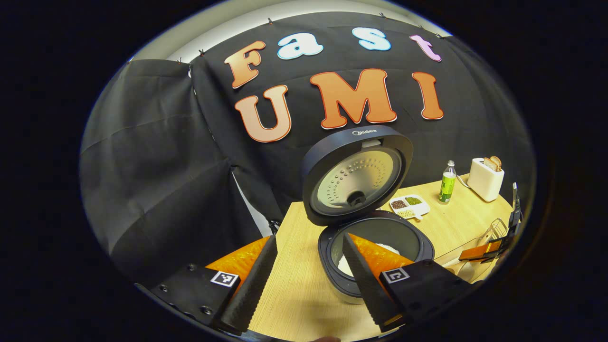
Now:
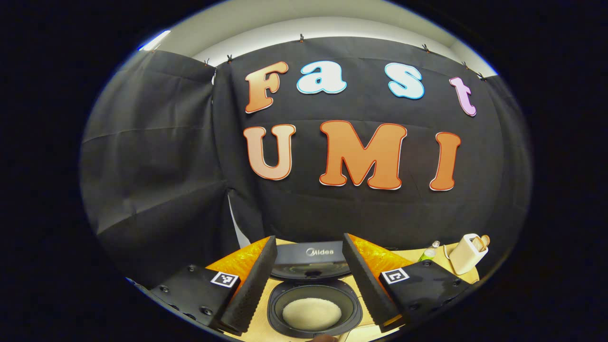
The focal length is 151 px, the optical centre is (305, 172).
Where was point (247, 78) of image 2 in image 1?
[226, 61]
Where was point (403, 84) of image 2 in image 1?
[371, 41]
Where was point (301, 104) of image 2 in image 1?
[286, 68]
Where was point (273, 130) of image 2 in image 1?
[265, 94]
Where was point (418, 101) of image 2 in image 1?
[388, 52]
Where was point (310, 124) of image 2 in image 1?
[300, 81]
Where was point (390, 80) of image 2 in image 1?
[360, 39]
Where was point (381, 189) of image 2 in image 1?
[380, 123]
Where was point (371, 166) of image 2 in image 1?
[365, 104]
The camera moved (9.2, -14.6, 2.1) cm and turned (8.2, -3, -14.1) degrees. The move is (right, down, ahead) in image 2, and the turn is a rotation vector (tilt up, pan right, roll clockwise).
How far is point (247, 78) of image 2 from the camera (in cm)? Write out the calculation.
Same point in image 1: (226, 61)
Lens distortion: too large to triangulate
Estimated depth ≈ 73.7 cm
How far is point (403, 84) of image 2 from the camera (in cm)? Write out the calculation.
Same point in image 1: (371, 41)
Lens distortion: too large to triangulate
Estimated depth ≈ 45.0 cm
